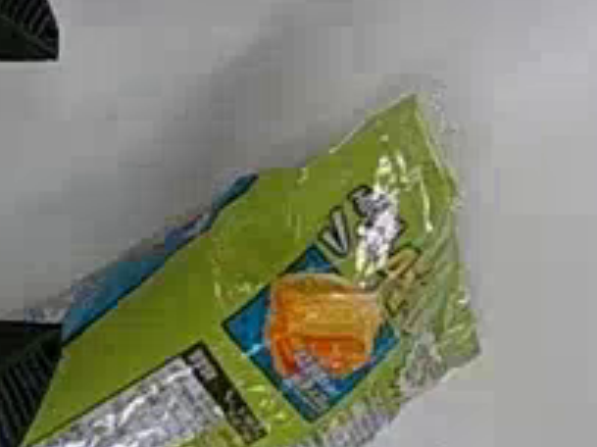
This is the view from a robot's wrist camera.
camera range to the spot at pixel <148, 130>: 24.4 cm
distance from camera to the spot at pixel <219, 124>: 25.1 cm
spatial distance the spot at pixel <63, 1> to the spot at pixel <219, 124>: 7.2 cm
